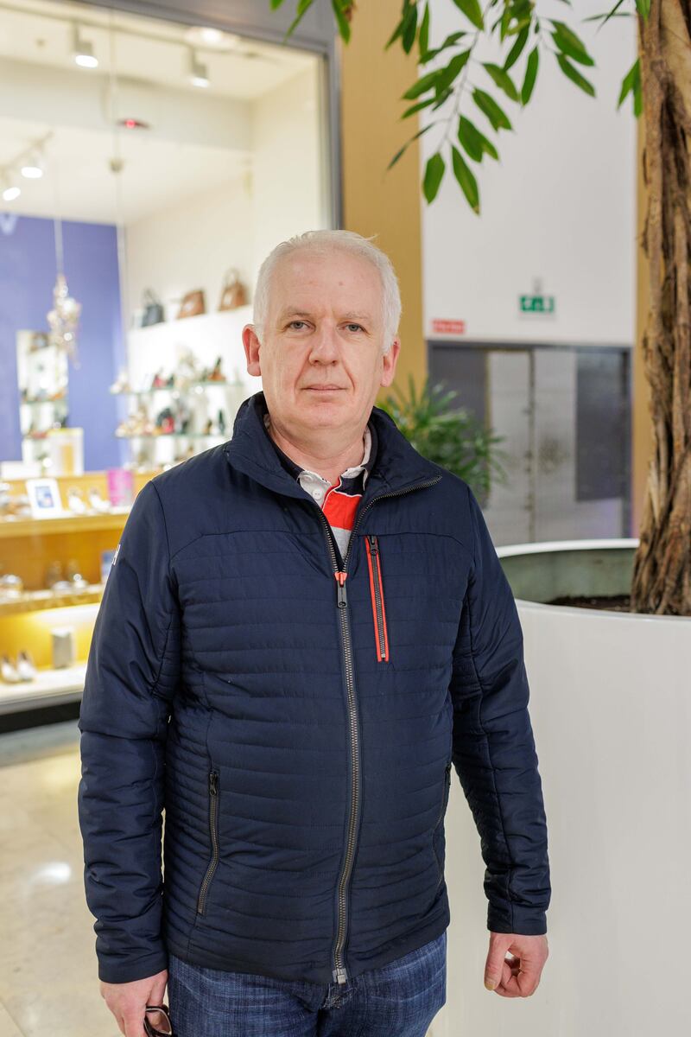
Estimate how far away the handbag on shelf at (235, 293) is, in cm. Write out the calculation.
Edge pixels: (232, 270), (232, 311)
Real size ≈ 24.6 cm
Apparent size = 311 - 270 = 41 px
Focal length ≈ 950 px
Depth = focal length × real size / apparent size = 950 × 24.6 / 41 = 570.0 cm
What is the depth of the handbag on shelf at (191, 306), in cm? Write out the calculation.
Edge pixels: (193, 290), (193, 317)
Real size ≈ 16.9 cm
Apparent size = 317 - 290 = 27 px
Depth = focal length × real size / apparent size = 950 × 16.9 / 27 = 594.6 cm
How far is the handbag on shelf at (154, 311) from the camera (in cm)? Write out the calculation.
Edge pixels: (149, 289), (149, 327)
Real size ≈ 22.3 cm
Apparent size = 327 - 289 = 38 px
Depth = focal length × real size / apparent size = 950 × 22.3 / 38 = 557.5 cm
